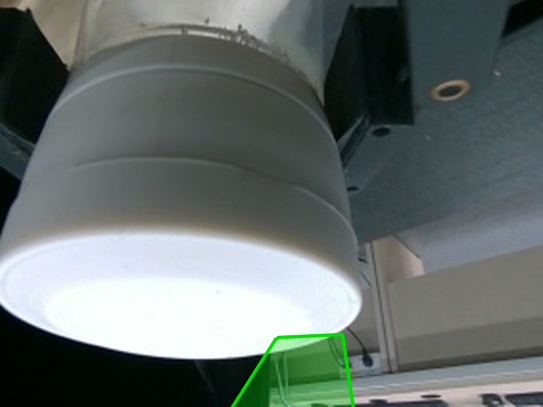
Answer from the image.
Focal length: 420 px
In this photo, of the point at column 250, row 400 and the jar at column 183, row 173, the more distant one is the point at column 250, row 400.
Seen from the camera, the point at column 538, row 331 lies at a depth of 1.349 m.
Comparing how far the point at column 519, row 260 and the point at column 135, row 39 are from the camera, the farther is the point at column 519, row 260.
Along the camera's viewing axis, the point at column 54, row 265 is 0.050 m out.
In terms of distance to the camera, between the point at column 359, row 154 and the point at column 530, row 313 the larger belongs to the point at column 530, row 313.
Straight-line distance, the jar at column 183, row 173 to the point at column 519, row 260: 1.663 m.
